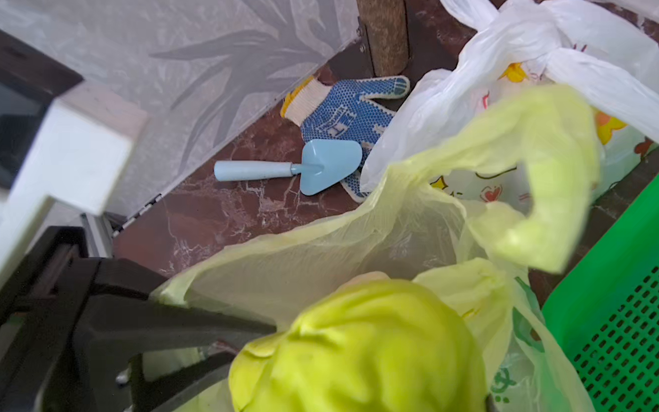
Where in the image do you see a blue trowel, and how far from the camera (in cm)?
(302,166), 44.2 cm

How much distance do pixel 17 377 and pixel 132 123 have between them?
0.079 m

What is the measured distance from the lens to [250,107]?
0.584 meters

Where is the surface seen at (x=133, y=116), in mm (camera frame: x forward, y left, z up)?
(113, 60, 25)

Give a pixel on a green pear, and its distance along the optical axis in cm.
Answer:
(359,401), 7.1 cm

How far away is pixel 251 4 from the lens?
0.492 m

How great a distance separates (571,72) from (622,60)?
61mm

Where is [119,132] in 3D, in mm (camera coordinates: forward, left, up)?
(104, 59, 19)

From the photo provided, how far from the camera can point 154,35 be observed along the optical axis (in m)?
0.457

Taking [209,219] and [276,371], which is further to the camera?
[209,219]

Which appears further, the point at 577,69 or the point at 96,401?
the point at 577,69

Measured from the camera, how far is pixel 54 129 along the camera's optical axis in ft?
0.321

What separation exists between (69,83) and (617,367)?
0.383 metres

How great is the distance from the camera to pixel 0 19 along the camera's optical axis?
38.4 centimetres

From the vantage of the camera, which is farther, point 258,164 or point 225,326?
point 258,164

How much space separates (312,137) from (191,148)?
0.233 meters

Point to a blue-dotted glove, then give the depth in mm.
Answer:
(344, 107), 467 mm

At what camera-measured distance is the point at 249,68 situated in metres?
0.545

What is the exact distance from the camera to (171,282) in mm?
155

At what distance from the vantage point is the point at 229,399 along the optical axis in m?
0.177

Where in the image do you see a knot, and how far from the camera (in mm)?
[535, 45], 240 mm
